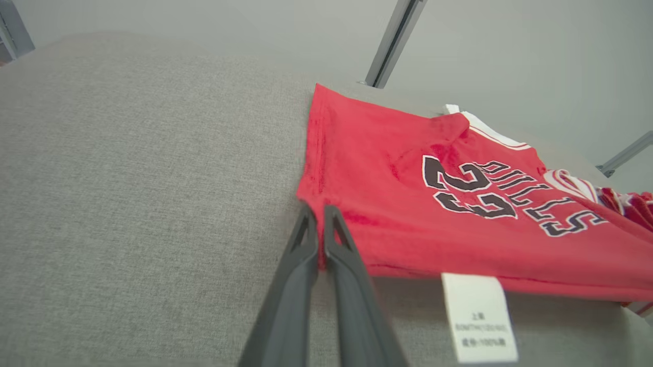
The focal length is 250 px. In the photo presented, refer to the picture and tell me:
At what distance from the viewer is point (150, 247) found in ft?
0.56

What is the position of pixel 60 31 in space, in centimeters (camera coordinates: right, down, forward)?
(-72.1, -43.7, 62.4)

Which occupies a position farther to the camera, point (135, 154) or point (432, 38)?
point (432, 38)

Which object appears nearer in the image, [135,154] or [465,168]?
[135,154]

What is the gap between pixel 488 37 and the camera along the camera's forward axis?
25.27 inches

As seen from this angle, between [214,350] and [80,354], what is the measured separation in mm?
72

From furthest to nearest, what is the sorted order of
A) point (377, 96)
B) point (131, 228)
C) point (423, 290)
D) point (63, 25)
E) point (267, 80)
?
point (63, 25), point (377, 96), point (267, 80), point (423, 290), point (131, 228)

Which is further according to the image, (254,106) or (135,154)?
(254,106)

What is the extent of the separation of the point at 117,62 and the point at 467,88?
0.84 m

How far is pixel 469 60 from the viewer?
0.69 metres

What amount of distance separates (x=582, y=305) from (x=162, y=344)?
15.02 inches

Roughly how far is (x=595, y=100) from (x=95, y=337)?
1230 mm

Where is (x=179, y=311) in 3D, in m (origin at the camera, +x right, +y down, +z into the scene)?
(-0.093, 0.075, 0.154)

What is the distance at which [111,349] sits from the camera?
0.14 metres

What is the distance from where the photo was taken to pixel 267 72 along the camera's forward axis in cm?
36.8

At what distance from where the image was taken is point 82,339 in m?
0.13

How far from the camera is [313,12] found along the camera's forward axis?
61.8 centimetres

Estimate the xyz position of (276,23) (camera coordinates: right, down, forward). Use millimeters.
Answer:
(-129, -439, 635)

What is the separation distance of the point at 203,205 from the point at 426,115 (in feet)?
1.15

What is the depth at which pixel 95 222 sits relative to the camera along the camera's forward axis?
17.0cm

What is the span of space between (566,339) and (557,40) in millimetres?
794

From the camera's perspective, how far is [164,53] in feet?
1.09

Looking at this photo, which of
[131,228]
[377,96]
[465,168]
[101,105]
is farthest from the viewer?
[377,96]
